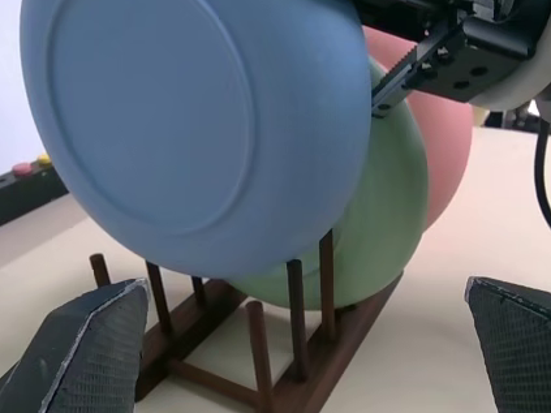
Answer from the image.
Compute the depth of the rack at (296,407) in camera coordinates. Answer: Roughly 0.262 m from the viewpoint.
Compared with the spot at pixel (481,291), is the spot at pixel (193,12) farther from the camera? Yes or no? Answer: yes
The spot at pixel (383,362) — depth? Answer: About 0.323 m from the camera.
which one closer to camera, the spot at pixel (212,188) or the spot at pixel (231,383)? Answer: The spot at pixel (212,188) is the nearer one.
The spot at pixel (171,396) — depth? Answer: Approximately 0.305 m.
